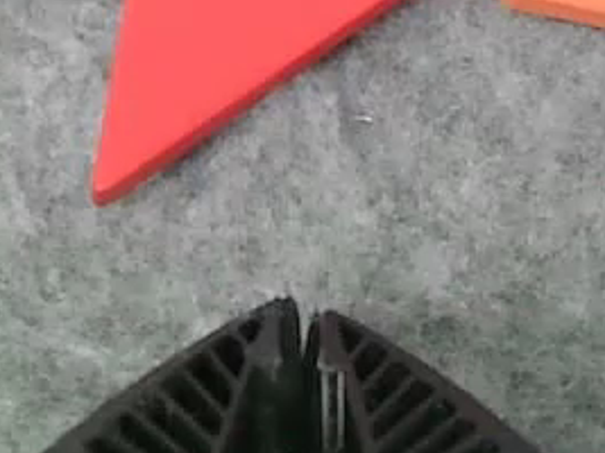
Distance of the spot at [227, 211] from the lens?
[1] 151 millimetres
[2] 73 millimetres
1

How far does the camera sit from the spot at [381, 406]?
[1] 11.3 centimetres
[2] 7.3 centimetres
1

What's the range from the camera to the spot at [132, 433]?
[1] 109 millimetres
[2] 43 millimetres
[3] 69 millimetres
1

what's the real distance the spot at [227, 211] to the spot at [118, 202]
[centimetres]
1.6 centimetres.

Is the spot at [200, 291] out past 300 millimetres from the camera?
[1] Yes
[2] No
2

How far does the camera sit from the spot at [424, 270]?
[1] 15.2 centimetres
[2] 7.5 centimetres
1

